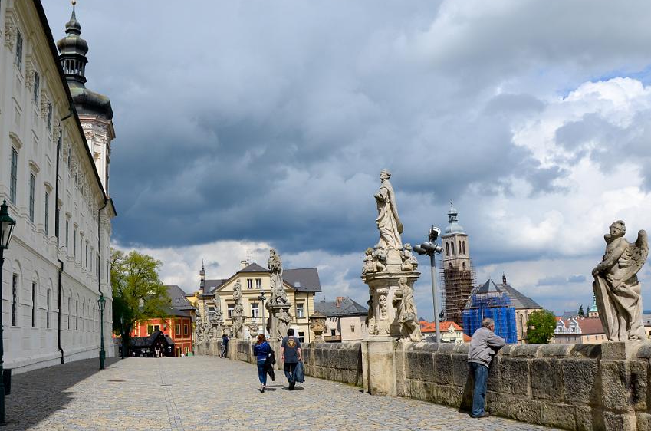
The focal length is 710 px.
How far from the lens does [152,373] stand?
86.5 feet

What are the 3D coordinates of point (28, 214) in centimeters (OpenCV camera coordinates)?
(-1028, -4, 2452)

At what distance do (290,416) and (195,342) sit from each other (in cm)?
5110

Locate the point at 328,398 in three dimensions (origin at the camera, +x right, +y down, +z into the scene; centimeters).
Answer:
(6, 361, 1393)

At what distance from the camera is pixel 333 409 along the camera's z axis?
11901mm

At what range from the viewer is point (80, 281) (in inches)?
1596

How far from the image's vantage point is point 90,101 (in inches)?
2446

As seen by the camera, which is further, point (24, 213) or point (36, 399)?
point (24, 213)

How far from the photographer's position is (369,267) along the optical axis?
15.3 metres

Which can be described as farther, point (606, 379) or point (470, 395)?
point (470, 395)

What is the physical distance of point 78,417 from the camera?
11199 millimetres

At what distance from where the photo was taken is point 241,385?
60.8 ft

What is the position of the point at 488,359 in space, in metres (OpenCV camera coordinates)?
(2.31, 2.04, 10.01)

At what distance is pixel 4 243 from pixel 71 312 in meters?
26.9

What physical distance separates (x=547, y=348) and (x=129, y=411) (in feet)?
24.0

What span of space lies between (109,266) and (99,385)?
4200cm

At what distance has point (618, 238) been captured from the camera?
25.6 ft

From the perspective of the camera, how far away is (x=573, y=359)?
27.5ft

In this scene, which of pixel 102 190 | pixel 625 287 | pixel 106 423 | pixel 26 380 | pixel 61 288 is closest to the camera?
pixel 625 287

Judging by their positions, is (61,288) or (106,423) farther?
(61,288)

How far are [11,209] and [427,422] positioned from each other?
16209mm

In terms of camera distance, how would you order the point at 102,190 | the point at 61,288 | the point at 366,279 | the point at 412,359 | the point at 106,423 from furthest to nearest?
the point at 102,190, the point at 61,288, the point at 366,279, the point at 412,359, the point at 106,423

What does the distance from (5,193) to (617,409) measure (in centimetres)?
1763
